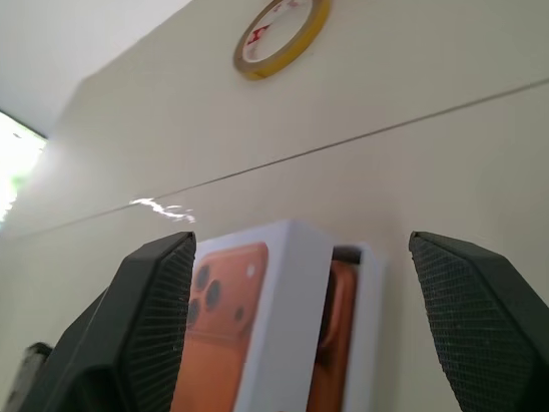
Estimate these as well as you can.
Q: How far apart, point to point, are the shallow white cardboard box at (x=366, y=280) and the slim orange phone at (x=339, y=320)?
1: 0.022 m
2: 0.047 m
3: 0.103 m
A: 1
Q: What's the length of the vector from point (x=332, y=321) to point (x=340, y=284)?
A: 0.017 m.
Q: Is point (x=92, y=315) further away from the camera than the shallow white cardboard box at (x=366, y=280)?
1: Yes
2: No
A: 2
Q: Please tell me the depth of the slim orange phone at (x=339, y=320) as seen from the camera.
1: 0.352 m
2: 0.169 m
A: 2
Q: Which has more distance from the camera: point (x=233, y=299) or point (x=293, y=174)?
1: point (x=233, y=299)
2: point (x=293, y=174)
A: 2
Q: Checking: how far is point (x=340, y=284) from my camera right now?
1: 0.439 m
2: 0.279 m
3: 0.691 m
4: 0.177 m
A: 4
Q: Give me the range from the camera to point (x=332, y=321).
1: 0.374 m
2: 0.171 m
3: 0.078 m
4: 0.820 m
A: 2
